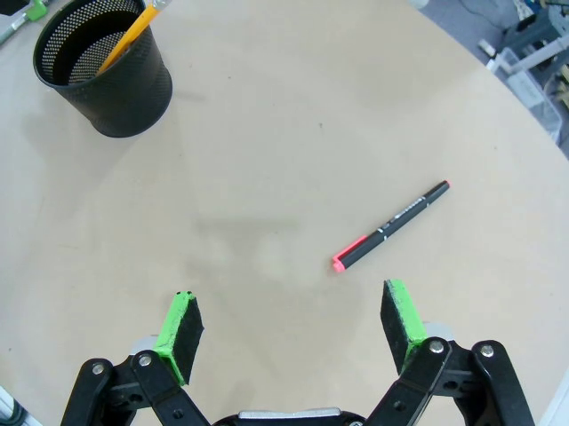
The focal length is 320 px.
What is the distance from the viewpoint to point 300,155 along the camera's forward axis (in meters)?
0.256

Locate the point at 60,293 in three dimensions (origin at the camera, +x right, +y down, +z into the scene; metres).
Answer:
(-0.187, 0.062, 0.219)

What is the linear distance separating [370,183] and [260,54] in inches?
5.89

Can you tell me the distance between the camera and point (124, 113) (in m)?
0.205

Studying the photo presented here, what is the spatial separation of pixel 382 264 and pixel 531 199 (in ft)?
0.674

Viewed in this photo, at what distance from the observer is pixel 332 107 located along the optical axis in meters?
0.265

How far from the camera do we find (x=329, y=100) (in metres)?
0.265

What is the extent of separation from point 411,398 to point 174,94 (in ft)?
0.876

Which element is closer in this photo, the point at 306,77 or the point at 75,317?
the point at 75,317

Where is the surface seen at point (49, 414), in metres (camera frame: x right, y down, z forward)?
(-0.221, 0.183, 0.202)

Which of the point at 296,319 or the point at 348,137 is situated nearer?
the point at 296,319

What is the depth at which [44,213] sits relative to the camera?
0.223 m

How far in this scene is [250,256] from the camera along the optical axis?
0.243m

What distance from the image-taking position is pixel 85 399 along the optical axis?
0.225ft

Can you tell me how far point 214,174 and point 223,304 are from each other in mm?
101

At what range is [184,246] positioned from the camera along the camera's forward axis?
0.779 ft

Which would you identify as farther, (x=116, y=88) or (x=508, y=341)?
(x=508, y=341)

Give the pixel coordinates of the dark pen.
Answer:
[391,225]
